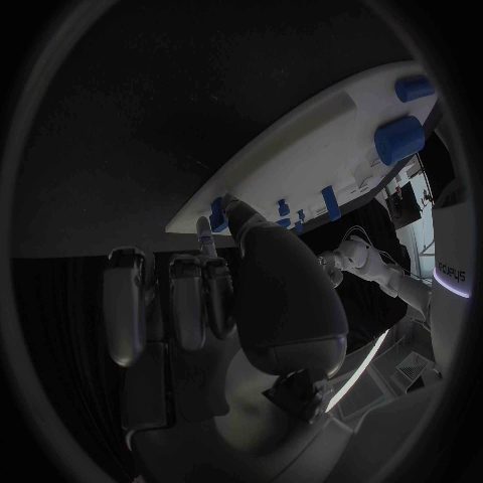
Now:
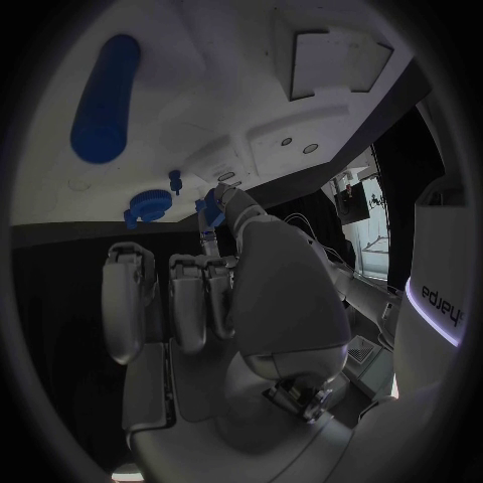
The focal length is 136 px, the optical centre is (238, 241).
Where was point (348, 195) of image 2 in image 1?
[399, 197]
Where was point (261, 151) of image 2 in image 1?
[341, 198]
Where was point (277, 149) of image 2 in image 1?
[348, 195]
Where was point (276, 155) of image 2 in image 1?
[347, 197]
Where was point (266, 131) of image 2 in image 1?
[345, 191]
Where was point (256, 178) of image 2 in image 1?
hidden
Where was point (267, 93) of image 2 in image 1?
[349, 181]
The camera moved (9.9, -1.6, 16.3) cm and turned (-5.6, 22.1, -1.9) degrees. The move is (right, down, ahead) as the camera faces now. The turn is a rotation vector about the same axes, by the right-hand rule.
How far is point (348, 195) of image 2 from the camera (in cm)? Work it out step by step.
Match in image 1: (399, 197)
Lens distortion: too large to triangulate
Depth ≈ 119.4 cm
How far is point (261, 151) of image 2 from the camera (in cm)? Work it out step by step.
Match in image 1: (341, 198)
Lens distortion: too large to triangulate
Depth ≈ 13.9 cm
